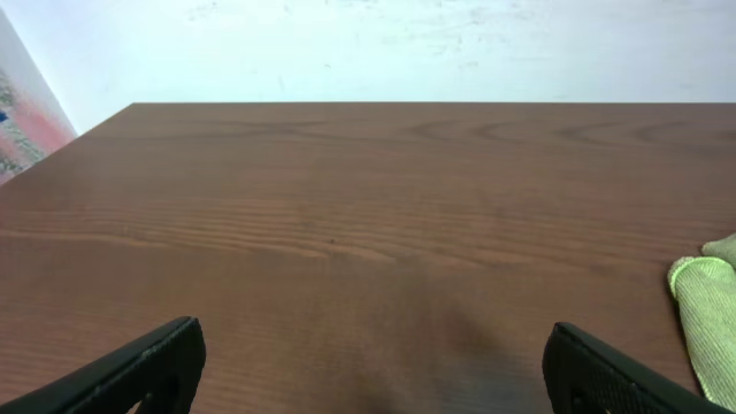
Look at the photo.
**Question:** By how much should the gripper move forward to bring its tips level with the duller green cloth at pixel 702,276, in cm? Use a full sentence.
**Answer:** The forward offset of the duller green cloth at pixel 702,276 from the gripper's fingertips along the gripper's axis is 15 centimetres.

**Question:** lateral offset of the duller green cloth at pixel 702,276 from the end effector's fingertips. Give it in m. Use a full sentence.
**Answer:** The horizontal offset in the image from the tool tip to the duller green cloth at pixel 702,276 is 0.24 metres right.

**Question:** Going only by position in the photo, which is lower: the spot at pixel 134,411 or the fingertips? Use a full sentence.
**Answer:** The spot at pixel 134,411 is lower in the photo.

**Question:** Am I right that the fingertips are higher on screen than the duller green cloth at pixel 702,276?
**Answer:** No.

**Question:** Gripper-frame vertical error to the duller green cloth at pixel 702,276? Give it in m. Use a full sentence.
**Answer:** For the arm to point straight at the duller green cloth at pixel 702,276, its up/down shift in the gripper's own frame is 0.09 metres down.

